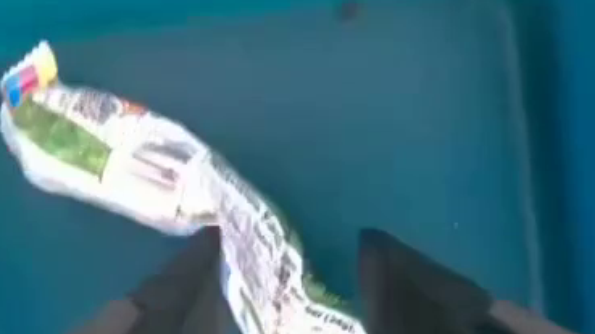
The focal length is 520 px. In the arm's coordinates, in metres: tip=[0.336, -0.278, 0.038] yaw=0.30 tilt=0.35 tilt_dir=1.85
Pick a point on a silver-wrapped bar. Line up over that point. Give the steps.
Silver-wrapped bar: pixel (255, 246)
Going straight down, the gripper lands at: (281, 251)
Error right in the image ≈ -0.006 m
Error up in the image ≈ 0.001 m
Image right, in the arm's axes = (cos(yaw), sin(yaw)) = (cos(0.30), sin(0.30)) = (0.955, 0.296)
Image up, in the arm's axes = (-sin(yaw), cos(yaw)) = (-0.296, 0.955)
Move = error right * image right + error up * image up = -0.006 * (0.955, 0.296) + 0.001 * (-0.296, 0.955) = (-0.006, -0.001) m
Goal = tip + move = (0.336, -0.278) + (-0.006, -0.001) = (0.330, -0.279) m
Length of the move = sqrt((-0.006)^2 + (-0.001)^2) = 0.006 m
Lined up before the move (within 0.02 m)? 0.006 < 0.02, so yes
